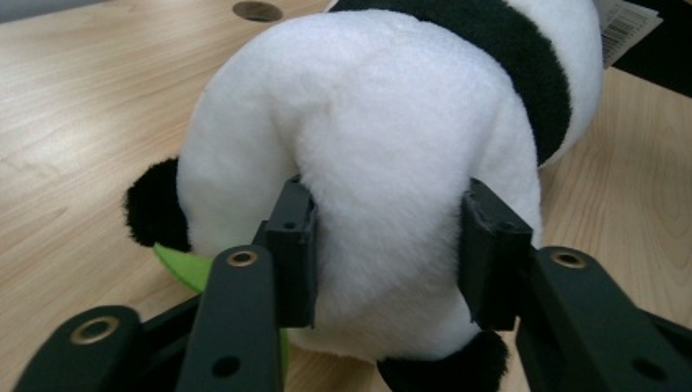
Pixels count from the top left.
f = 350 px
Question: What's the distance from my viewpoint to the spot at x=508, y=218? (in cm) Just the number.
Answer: 7.6

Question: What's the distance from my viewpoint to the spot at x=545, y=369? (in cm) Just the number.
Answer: 6.2

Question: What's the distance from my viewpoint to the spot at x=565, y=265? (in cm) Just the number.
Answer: 6.7

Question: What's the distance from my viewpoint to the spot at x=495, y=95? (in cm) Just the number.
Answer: 10.8

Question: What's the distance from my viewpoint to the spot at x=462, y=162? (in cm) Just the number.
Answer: 9.0

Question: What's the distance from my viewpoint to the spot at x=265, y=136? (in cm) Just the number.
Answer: 9.8

